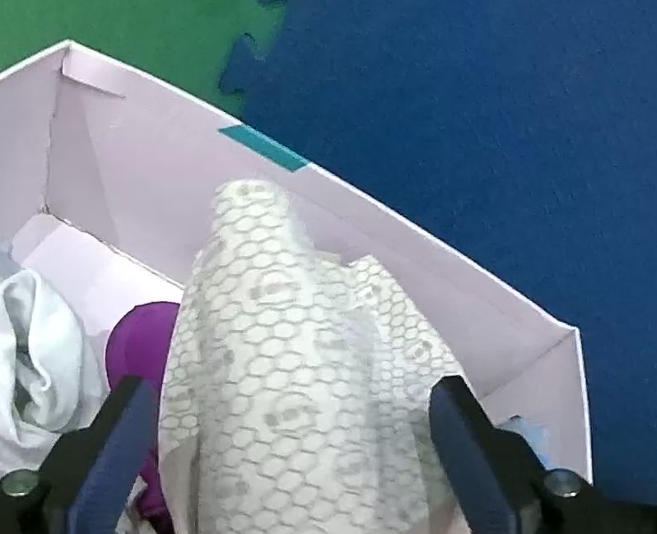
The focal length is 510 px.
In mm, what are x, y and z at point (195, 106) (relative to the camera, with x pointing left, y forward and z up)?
(57, 206, 70)

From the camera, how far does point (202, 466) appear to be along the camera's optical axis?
4.05 inches

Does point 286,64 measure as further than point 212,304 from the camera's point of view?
Yes

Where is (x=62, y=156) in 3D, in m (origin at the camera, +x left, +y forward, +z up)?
(0.140, 0.236, 0.058)

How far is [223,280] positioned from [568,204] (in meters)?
0.29

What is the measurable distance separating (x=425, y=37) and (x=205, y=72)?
0.516ft

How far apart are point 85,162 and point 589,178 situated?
318 millimetres

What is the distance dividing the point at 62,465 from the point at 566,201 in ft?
1.13

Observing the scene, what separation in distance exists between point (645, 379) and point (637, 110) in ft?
0.94

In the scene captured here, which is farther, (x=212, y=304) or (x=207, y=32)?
(x=207, y=32)

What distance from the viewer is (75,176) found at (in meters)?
0.24

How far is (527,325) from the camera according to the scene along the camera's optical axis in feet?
0.80

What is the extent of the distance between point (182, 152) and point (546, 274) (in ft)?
0.95

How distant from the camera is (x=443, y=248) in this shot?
22.5 cm

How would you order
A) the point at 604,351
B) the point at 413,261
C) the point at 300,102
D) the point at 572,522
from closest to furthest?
1. the point at 572,522
2. the point at 413,261
3. the point at 300,102
4. the point at 604,351

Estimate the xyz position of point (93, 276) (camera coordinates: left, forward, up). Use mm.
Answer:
(129, 256, -6)

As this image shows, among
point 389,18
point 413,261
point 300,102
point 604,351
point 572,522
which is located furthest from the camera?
point 604,351

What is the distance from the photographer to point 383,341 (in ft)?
0.44

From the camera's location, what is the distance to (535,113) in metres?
0.30

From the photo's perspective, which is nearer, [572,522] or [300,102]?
[572,522]

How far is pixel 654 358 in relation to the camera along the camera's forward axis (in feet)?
1.32

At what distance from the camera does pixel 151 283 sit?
0.27 m

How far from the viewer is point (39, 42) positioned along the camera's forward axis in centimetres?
32.7
